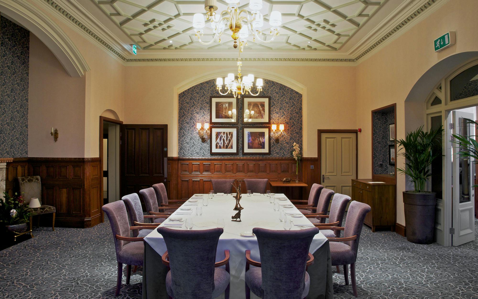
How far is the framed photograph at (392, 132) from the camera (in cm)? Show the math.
Endpoints: (391, 124), (392, 140)
Actual size ≈ 36.9 cm
Apparent size = √((392 − 391)² + (140 − 124)²) = 16 px
Focal length ≈ 280 px
Distance from the camera = focal length × actual size ÷ apparent size = 280 × 36.9 ÷ 16 = 645.8 cm
